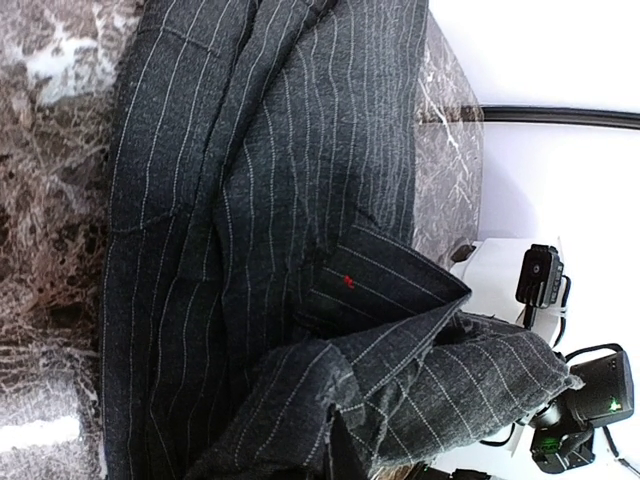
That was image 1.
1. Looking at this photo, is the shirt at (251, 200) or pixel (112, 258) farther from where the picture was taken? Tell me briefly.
the shirt at (251, 200)
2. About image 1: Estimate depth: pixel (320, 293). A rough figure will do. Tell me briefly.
Estimated at 181mm.
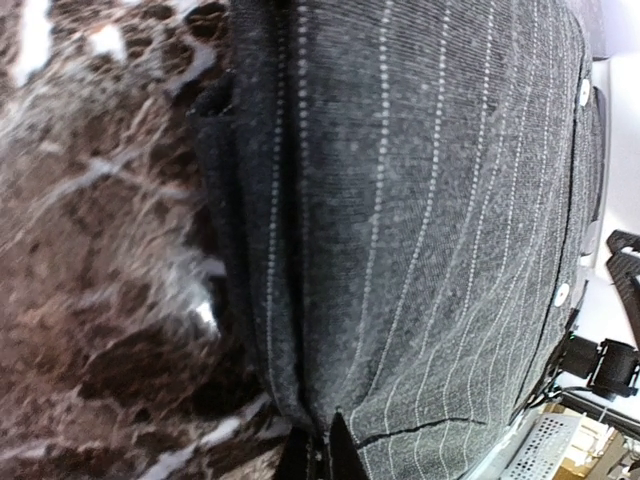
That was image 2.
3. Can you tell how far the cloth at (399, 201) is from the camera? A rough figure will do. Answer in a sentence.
It's 67mm away.
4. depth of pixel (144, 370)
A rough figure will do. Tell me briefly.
Maybe 63mm.
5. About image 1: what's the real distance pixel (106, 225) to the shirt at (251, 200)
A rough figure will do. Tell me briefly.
Around 61mm.
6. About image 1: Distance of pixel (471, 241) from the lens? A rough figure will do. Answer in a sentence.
The depth is 591mm.
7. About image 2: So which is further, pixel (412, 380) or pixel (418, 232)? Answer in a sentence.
That's pixel (412, 380).
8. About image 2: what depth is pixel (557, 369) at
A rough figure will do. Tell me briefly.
Roughly 424mm.
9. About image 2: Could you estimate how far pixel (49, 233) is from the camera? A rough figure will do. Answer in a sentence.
I'd estimate 46mm.
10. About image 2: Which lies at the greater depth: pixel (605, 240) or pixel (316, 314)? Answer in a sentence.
Pixel (605, 240) is the more distant one.
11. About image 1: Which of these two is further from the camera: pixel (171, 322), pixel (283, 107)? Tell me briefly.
pixel (283, 107)
